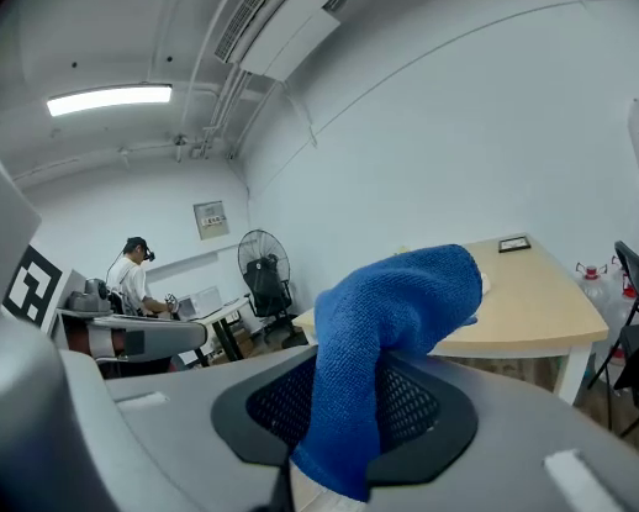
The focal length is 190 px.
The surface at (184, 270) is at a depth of 2.65 meters.
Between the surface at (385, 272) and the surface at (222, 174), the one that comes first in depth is the surface at (385, 272).
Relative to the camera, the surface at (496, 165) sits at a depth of 0.75 meters.
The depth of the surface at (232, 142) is 2.90 meters.
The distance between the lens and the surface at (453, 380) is 0.05 meters.
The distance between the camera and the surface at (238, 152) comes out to 3.18 meters.
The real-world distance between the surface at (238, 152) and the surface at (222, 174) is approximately 0.52 meters.
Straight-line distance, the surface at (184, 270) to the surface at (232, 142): 2.26 meters.
